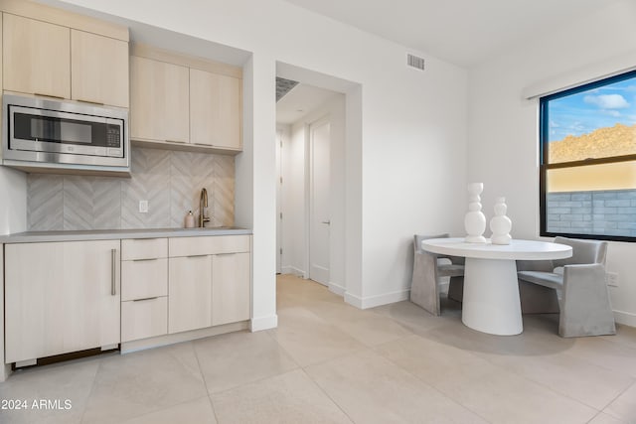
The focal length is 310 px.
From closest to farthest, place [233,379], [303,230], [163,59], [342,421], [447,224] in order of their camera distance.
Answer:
[342,421], [233,379], [163,59], [447,224], [303,230]

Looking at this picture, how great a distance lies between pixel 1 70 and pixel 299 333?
9.27 feet

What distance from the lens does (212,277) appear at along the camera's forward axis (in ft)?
8.53

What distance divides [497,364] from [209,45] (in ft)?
10.8

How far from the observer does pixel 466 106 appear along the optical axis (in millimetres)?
4301

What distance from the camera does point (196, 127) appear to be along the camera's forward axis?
9.16ft

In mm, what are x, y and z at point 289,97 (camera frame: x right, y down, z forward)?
(-381, -1538, 4184)

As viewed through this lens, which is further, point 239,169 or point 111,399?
point 239,169

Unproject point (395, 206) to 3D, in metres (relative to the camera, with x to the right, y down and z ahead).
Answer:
(0.91, -0.07, 3.65)

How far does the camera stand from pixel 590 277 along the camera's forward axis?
102 inches

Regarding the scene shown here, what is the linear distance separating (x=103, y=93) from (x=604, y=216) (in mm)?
4620

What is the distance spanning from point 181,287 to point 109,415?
0.98 m

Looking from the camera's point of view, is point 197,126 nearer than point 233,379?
No

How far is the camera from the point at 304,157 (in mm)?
4996

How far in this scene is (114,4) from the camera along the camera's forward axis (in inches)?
88.0

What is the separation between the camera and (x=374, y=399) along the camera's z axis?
1.75 meters

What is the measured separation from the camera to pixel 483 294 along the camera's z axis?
272cm

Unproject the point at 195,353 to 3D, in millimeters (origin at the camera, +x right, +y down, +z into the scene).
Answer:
(-926, 1065, 2346)

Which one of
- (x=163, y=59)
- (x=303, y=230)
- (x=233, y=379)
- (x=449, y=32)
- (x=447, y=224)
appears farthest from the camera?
(x=303, y=230)

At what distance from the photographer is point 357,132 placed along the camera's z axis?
3.49 metres

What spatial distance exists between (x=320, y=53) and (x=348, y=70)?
361 mm

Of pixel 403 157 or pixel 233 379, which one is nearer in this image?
pixel 233 379

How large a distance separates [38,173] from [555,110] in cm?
502
